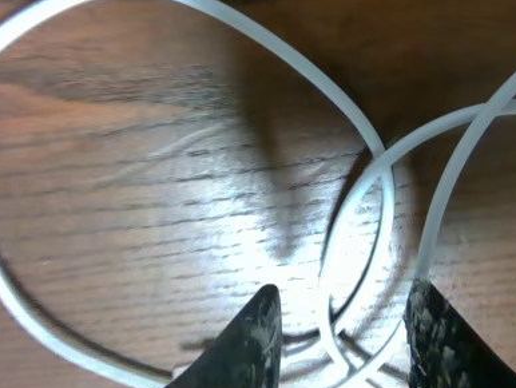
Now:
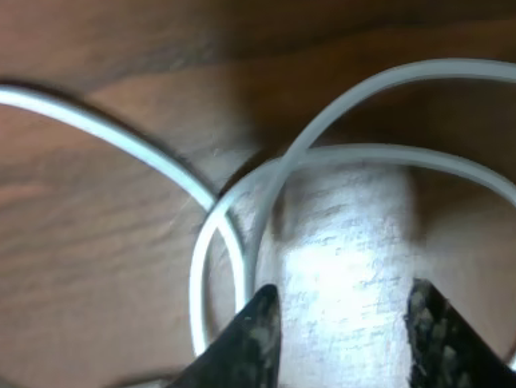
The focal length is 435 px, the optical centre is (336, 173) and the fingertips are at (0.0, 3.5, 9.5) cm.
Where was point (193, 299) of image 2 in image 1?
[317, 257]
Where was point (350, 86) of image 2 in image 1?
out of view
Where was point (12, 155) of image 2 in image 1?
[152, 66]
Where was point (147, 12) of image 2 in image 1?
out of view
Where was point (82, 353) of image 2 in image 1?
[174, 305]
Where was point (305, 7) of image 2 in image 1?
out of view
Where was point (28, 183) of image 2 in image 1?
[163, 102]
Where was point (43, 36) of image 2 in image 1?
out of view
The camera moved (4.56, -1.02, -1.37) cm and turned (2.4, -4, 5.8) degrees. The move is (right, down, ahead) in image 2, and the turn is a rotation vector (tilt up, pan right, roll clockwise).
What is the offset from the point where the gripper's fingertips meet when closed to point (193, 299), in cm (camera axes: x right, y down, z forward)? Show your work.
In image 1: (317, 257)
Lens distortion: small
With the camera's turn undone = (317, 257) rotated by (-2.4, 4, -5.8) degrees = (357, 276)
Disparity in x = 357 − 193 = 164 px
Pixels from centre = 357 − 336 = 21 px
Depth = (focal length × move right − pixels from centre × move ahead) / disparity = (435 × 4.56 − 21 × (-1.37)) / 164 = (1983.6 − (-28.77)) / 164 = 2012.37 / 164 = 12.3 cm
Right of the camera = (x − centre x) × depth / focal length = (193 − 336) × 12.3 / 435 = -4.0 cm
Down from the camera = (y − centre y) × depth / focal length = (299 − 173) × 12.3 / 435 = 3.6 cm
From the fingertips = (right, down, depth) − fingertips = (-4.0, 3.6, 12.3) − (0.0, 3.5, 9.5) = (-4.0, 0.1, 2.8) cm
Between the fingers? no
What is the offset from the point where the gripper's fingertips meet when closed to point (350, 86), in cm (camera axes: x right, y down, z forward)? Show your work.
In image 1: out of view, so can't triangulate
Depth ≈ 9.4 cm
Right of the camera = (x − centre x) × depth / focal length = (350 − 336) × 9.4 / 435 = 0.3 cm
Down from the camera = (y − centre y) × depth / focal length = (86 − 173) × 9.4 / 435 = -1.9 cm
From the fingertips = (right, down, depth) − fingertips = (0.3, -1.9, 9.4) − (0.0, 3.5, 9.5) = (0.3, -5.4, -0.1) cm
Between the fingers? no
